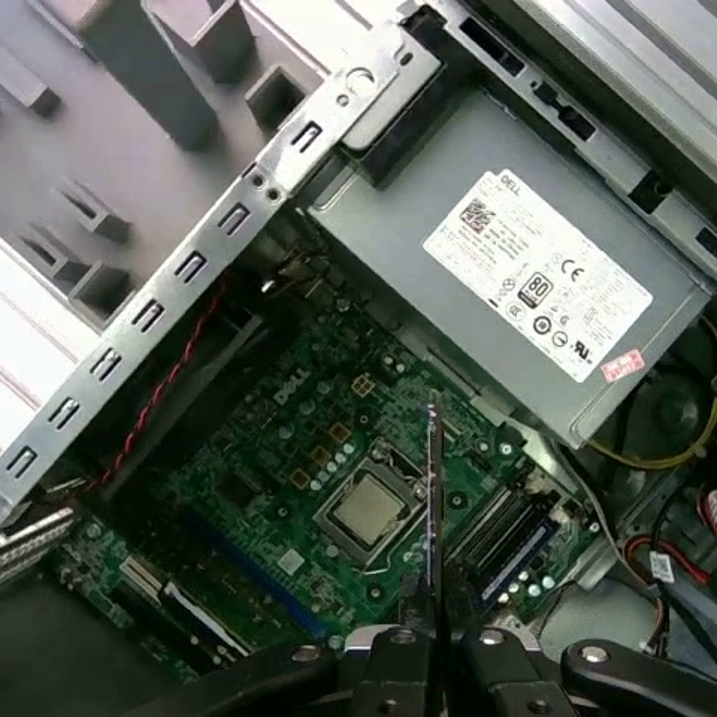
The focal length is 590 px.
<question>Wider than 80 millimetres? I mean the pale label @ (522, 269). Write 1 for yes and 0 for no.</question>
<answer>0</answer>
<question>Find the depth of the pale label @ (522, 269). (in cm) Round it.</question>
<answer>22 centimetres</answer>
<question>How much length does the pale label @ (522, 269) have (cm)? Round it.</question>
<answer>8 centimetres</answer>
